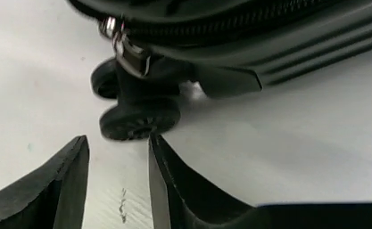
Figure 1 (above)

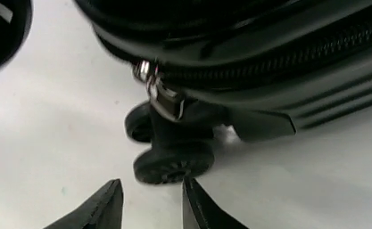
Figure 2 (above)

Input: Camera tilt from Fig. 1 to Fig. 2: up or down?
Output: Up
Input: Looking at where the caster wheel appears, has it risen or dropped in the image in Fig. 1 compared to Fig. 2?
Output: Risen
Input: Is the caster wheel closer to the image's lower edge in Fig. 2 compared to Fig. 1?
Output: Yes
